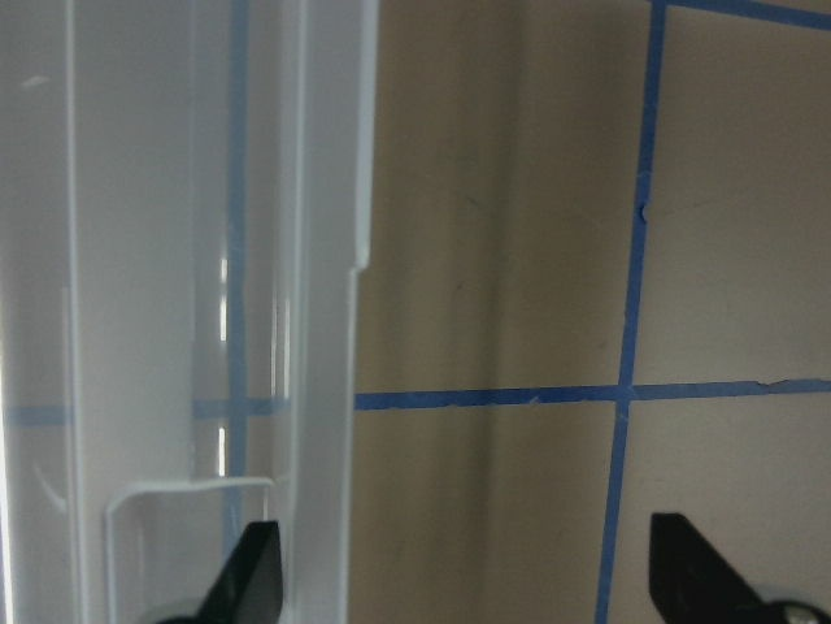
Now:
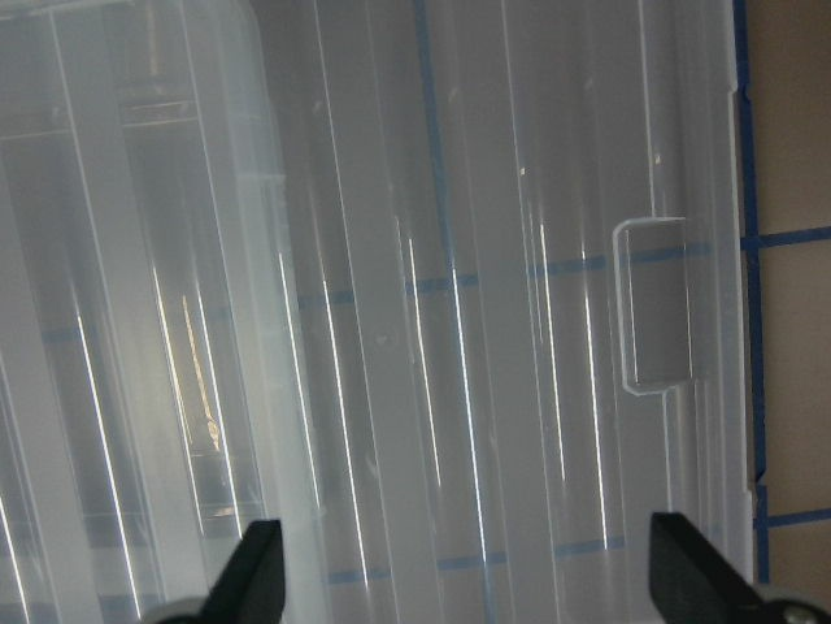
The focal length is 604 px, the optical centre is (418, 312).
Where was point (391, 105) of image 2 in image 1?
[170, 137]
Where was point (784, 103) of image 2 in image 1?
[682, 231]
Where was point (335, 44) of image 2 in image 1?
[88, 25]
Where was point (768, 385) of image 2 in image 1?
[619, 562]
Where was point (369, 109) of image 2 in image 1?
[133, 136]
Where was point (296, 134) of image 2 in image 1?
[1, 151]
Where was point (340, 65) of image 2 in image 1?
[93, 59]
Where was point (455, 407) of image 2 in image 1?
hidden
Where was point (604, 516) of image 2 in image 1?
out of view
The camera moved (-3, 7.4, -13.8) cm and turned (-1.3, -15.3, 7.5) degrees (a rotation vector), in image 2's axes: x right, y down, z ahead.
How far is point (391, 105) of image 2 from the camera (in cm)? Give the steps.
Match in image 1: (170, 137)
Lens distortion: small
Without the rotation = (170, 137) rotated by (1.3, 15.3, -7.5) degrees = (323, 157)
Disparity in x = 323 - 391 = -68 px
Pixels from centre = 323 - 418 = -95 px
Depth = (focal length · move right - pixels from centre · move ahead) / disparity = (604 · (-3) - (-95) · (-13.8)) / (-68) = (-1812 - 1311) / (-68) = -3123 / (-68) = 45.9 cm
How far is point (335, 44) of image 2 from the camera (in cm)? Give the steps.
Match in image 1: (88, 25)
Lens distortion: small
Without the rotation = (88, 25) rotated by (1.3, 15.3, -7.5) degrees = (241, 71)
Disparity in x = 241 - 335 = -94 px
Pixels from centre = 241 - 418 = -177 px
Depth = (focal length · move right - pixels from centre · move ahead) / disparity = (604 · (-3) - (-177) · (-13.8)) / (-94) = (-1812 - 2442.6) / (-94) = -4254.6 / (-94) = 45.3 cm
